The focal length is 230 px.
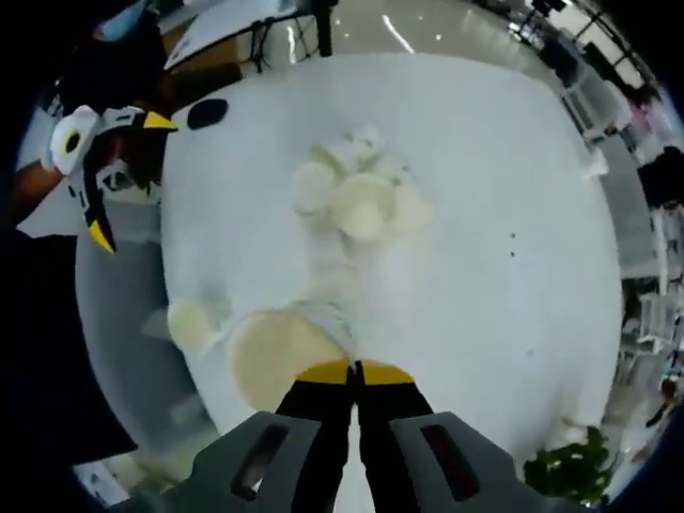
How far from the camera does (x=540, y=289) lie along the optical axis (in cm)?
33.2

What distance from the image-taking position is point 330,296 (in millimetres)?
316

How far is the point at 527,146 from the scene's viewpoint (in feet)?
1.19

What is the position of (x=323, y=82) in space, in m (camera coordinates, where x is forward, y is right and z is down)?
(0.349, -0.048, -0.346)

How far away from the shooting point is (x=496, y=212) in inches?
13.35

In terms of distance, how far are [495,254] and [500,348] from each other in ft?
0.56

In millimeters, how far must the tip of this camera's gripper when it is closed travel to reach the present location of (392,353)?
211

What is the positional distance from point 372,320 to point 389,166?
0.689 feet

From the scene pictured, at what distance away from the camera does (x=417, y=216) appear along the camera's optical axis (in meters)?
0.29

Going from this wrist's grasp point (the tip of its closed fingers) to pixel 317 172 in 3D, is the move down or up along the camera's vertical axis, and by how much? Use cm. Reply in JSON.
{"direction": "up", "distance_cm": 15.0}

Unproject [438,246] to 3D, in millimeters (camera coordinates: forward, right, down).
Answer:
(328, 139, -18)

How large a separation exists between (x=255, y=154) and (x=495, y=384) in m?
0.60

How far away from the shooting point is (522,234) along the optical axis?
339 millimetres

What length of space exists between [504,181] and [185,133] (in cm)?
65.6

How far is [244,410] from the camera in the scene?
0.964ft

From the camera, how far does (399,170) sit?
263 mm

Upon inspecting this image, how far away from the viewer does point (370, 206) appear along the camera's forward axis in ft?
0.81

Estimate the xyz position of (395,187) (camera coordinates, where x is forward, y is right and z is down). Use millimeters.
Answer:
(254, 57, -83)

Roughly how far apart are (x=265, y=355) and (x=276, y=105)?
42.0cm

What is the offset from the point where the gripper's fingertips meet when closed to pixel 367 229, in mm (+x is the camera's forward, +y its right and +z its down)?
(125, 10, -87)

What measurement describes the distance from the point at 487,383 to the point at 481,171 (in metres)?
0.39

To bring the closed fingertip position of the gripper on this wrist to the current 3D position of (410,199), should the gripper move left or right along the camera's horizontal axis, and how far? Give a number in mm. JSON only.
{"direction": "right", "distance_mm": 66}
